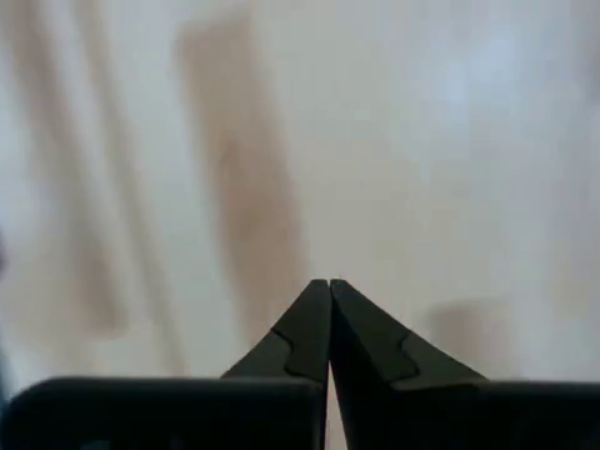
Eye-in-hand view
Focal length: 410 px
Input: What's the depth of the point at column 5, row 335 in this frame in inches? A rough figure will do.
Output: Roughly 8 inches.
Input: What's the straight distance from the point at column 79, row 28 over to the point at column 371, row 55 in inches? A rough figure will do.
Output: Roughly 5 inches.
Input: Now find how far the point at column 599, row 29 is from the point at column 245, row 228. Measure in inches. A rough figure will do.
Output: Roughly 7 inches.
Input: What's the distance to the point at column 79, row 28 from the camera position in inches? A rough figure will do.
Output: Roughly 7 inches.
